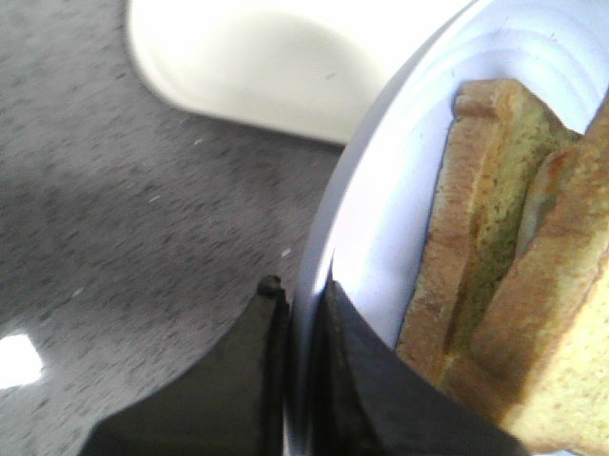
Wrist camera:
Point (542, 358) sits 0.122 metres from the camera.
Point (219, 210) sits 0.246 metres from the camera.
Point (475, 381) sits 0.137 metres from the camera.
